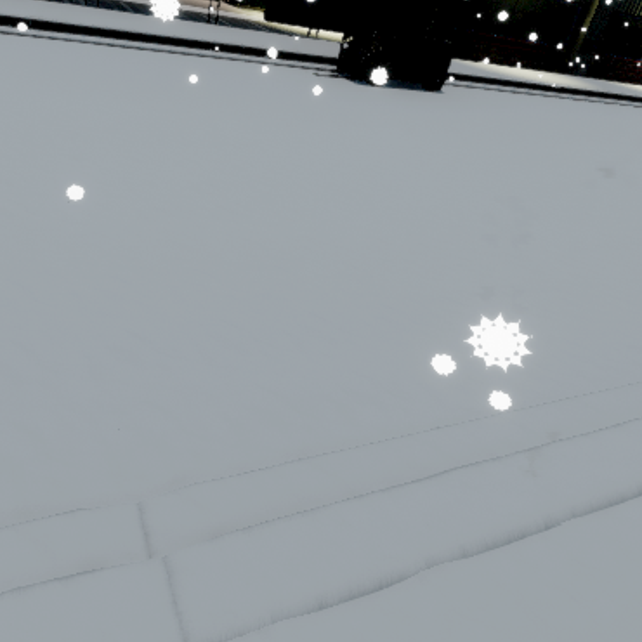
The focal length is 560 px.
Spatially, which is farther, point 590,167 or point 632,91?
point 632,91

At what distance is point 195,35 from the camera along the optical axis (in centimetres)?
1179

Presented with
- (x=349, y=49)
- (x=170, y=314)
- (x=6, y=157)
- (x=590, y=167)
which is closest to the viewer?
(x=170, y=314)

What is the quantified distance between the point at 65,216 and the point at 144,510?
9.61ft

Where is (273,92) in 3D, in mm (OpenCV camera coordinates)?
(-888, -4201, 9688)

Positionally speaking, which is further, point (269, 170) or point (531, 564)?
point (269, 170)

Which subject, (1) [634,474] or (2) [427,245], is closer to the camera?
(1) [634,474]

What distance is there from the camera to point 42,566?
211cm

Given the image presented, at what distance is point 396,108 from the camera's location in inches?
420

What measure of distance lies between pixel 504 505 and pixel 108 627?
1643 millimetres

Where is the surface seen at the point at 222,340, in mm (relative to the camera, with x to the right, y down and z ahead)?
(-637, 110, 3551)

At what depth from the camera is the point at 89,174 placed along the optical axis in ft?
16.8

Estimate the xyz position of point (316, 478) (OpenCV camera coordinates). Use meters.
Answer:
(-0.03, 0.73, 2.76)

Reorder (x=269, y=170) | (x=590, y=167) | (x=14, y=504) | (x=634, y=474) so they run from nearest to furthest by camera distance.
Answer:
1. (x=14, y=504)
2. (x=634, y=474)
3. (x=269, y=170)
4. (x=590, y=167)

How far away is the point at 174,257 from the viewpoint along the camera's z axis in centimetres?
422

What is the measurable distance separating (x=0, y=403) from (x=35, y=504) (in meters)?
0.64

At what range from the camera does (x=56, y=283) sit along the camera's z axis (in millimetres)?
3618

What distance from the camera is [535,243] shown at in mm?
6118

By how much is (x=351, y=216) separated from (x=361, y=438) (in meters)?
3.05

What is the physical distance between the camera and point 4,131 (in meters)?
5.60

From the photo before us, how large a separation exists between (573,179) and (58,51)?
29.5 feet

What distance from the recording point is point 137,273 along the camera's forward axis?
394 centimetres

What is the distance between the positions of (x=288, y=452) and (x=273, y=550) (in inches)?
31.7
